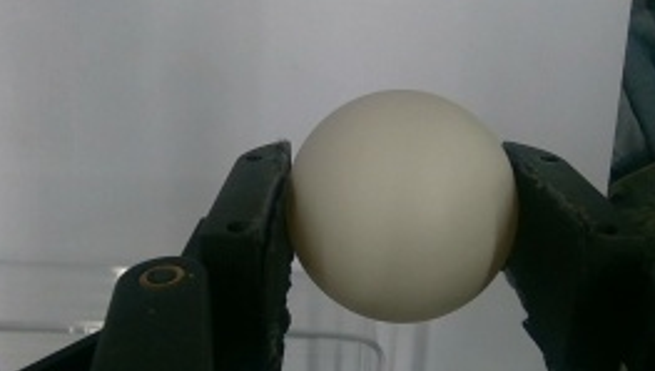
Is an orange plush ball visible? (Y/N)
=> N
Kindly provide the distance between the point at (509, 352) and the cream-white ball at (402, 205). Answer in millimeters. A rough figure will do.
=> around 283 millimetres
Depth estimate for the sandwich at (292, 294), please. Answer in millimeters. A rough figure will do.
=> not visible
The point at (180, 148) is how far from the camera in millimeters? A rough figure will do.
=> around 293 millimetres
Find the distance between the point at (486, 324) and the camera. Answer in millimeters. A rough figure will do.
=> around 318 millimetres
